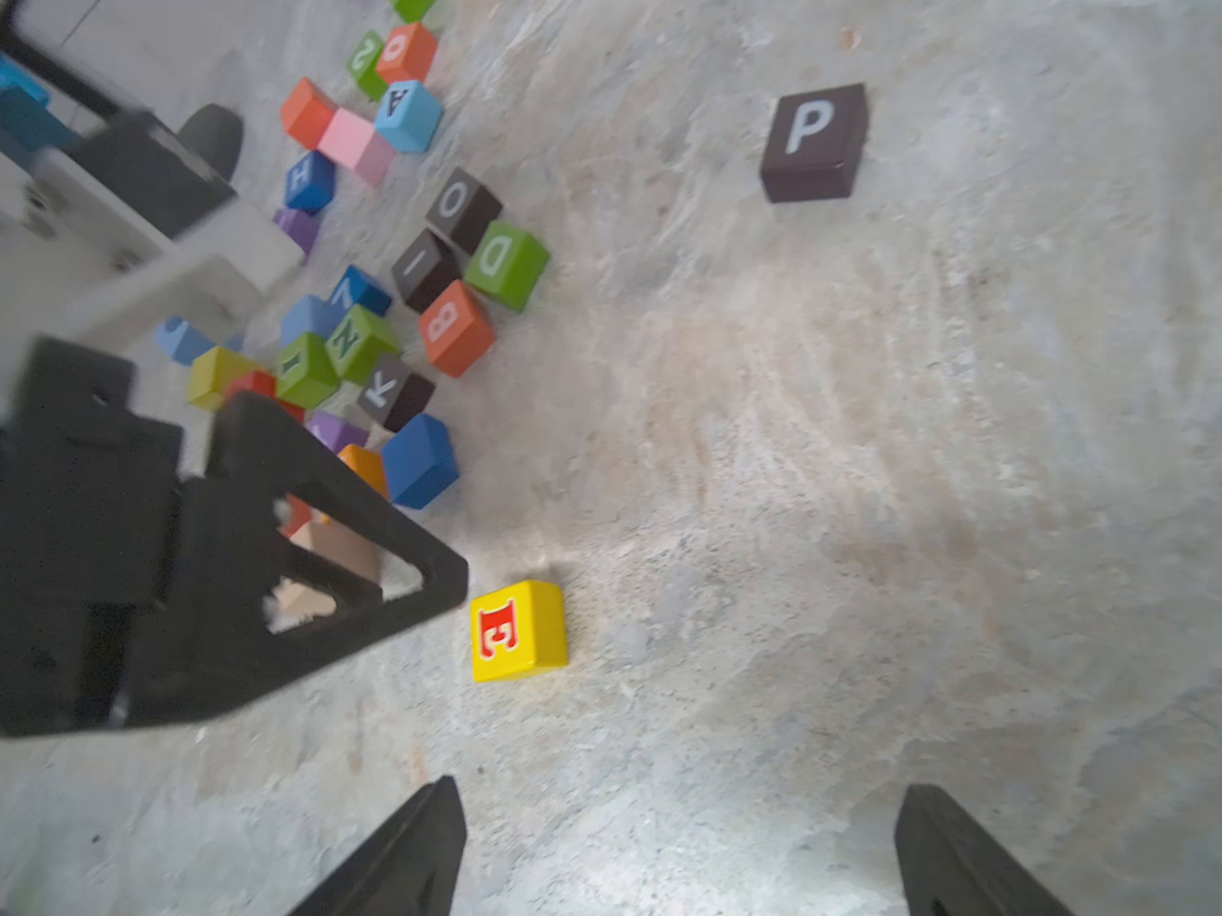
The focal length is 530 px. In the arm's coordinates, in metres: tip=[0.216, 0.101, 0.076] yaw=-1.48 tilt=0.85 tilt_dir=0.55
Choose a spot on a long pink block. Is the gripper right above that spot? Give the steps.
Long pink block: pixel (354, 146)
Spot straight below the gripper: (794, 753)
Gap right in the picture ≈ -0.254 m
Gap up in the picture ≈ 0.313 m
Picture right, in the arm's axes = (cos(yaw), sin(yaw)) = (cos(-1.48), sin(-1.48)) = (0.091, -0.996)
Picture up, in the arm's axes = (-sin(yaw), cos(yaw)) = (0.996, 0.091)
Move = gap right · picture right + gap up · picture up = -0.254 · (0.091, -0.996) + 0.313 · (0.996, 0.091) = (0.289, 0.281) m
Target = tip + move = (0.216, 0.101) + (0.289, 0.281) = (0.505, 0.382) m
Length of the move = √(0.289² + 0.281²) = 0.403 m
Lined up (within 0.02 m)? 0.403 ≥ 0.02, so no
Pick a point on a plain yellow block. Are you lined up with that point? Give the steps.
Plain yellow block: pixel (222, 364)
Spot straight below the gripper: (794, 753)
Gap right in the picture ≈ -0.338 m
Gap up in the picture ≈ 0.188 m
Picture right, in the arm's axes = (cos(yaw), sin(yaw)) = (cos(-1.48), sin(-1.48)) = (0.091, -0.996)
Picture up, in the arm's axes = (-sin(yaw), cos(yaw)) = (0.996, 0.091)
Move = gap right · picture right + gap up · picture up = -0.338 · (0.091, -0.996) + 0.188 · (0.996, 0.091) = (0.156, 0.354) m
Target = tip + move = (0.216, 0.101) + (0.156, 0.354) = (0.372, 0.455) m
Length of the move = √(0.156² + 0.354²) = 0.387 m
Lined up (within 0.02 m)? 0.387 ≥ 0.02, so no
